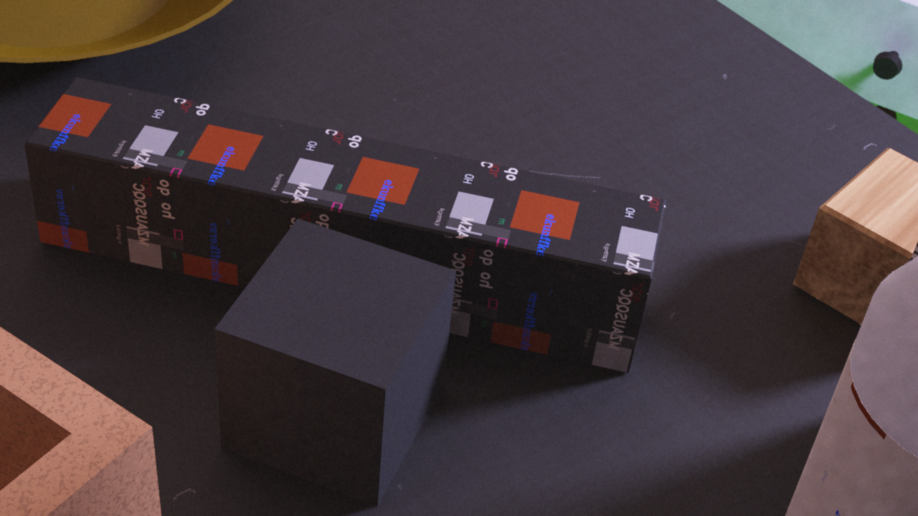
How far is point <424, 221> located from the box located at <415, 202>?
9 mm.
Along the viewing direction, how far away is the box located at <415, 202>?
441 mm.
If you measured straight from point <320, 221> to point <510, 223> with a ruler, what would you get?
60 mm.
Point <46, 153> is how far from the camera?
447 mm.
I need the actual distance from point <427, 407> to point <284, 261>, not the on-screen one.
66 mm.
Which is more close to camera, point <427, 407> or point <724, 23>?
Point <427, 407>.
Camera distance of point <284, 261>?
405 mm.
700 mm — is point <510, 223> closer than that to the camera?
Yes.
